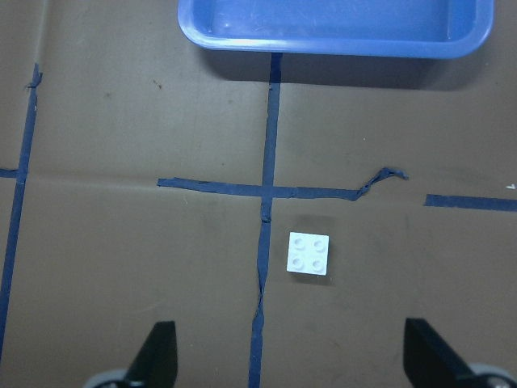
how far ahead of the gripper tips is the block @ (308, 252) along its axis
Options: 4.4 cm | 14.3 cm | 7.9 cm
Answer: 14.3 cm
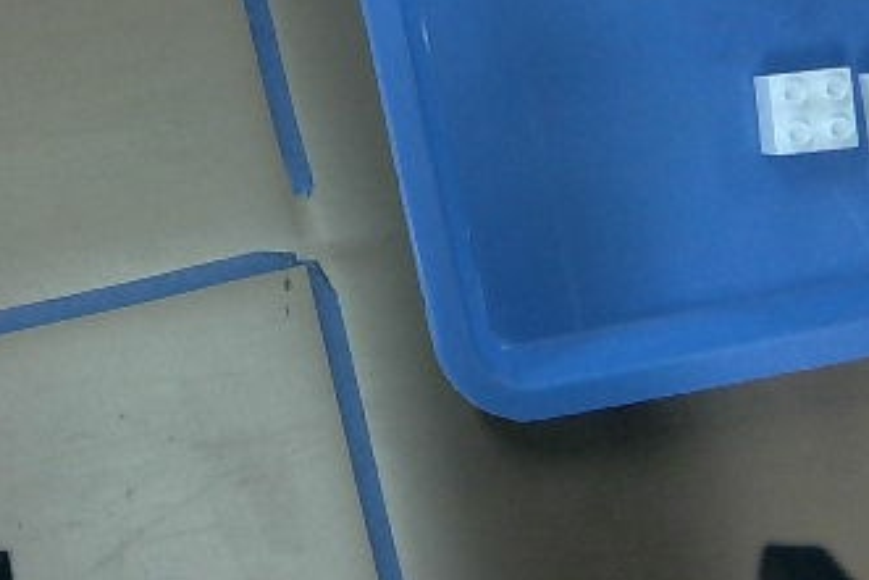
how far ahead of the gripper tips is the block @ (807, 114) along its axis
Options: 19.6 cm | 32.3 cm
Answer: 32.3 cm
